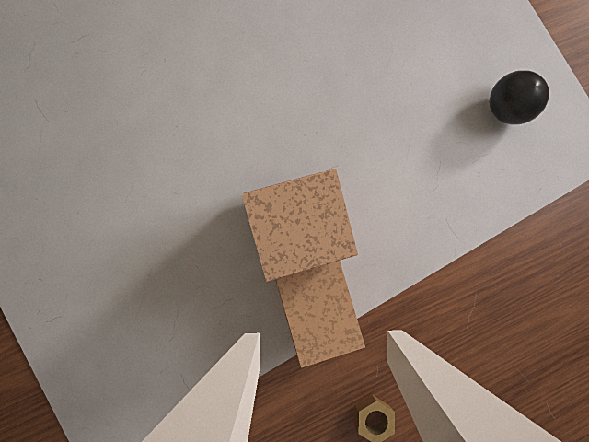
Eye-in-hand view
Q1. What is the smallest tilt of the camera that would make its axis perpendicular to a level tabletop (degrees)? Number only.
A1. 7

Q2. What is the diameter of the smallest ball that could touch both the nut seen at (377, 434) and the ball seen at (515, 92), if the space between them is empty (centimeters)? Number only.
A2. 22.9

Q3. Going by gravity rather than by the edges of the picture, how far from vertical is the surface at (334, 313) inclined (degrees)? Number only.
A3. 90

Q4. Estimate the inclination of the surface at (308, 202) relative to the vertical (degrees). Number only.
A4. 79

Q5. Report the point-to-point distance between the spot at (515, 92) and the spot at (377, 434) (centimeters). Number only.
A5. 26.3

